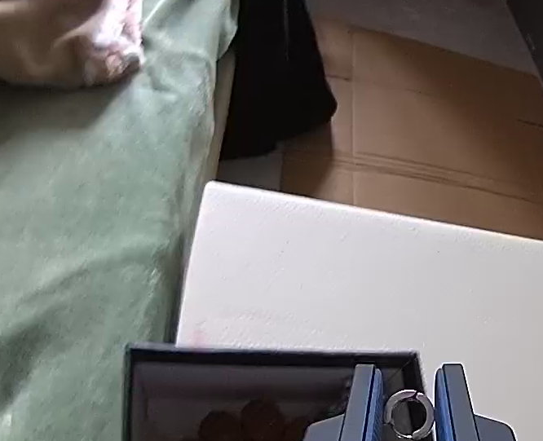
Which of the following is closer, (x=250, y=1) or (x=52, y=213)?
(x=52, y=213)

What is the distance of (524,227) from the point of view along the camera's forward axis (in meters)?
0.896

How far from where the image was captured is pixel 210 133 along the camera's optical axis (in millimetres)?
409

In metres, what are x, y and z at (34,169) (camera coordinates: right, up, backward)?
(-0.141, 0.031, -0.271)

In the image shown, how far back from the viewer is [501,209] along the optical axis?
0.914 m

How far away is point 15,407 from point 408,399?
177 mm

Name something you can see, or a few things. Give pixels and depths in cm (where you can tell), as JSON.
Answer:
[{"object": "small silver ring", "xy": [410, 415]}, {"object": "open black jewelry box", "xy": [271, 356], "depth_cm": 16.9}]

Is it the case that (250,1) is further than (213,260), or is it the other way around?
(250,1)

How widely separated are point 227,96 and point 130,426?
0.537 meters

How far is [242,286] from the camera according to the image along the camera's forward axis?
0.245 meters

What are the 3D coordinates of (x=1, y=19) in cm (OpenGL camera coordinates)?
(-17.8, 12.4, -26.6)

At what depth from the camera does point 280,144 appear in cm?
92.7

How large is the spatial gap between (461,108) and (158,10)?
88.5 cm

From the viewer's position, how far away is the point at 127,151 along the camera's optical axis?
0.971 feet

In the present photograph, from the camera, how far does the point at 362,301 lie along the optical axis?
249 millimetres

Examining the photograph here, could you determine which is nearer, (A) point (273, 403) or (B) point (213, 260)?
(A) point (273, 403)

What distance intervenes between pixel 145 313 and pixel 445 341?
15.4 cm

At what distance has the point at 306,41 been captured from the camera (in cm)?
72.7
